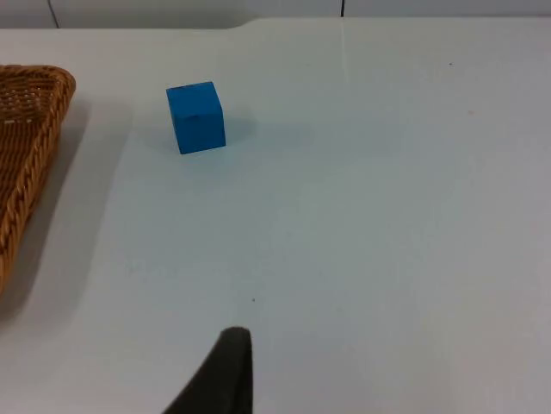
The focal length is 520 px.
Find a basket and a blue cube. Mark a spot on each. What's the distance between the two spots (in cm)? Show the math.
Basket: pixel (35, 92), depth ≈ 55.5 cm
Blue cube: pixel (195, 108), depth ≈ 53.0 cm
Gap in the image plane ≈ 17.2 cm
Depth gap = 55.5 - 53.0 = 2.5 cm
Distance = √(gap in the image plane² + depth gap²) = √(17.2² + 2.5²) = 17.4 cm
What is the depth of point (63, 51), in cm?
68.2
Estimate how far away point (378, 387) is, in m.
0.394
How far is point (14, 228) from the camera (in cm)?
43.3
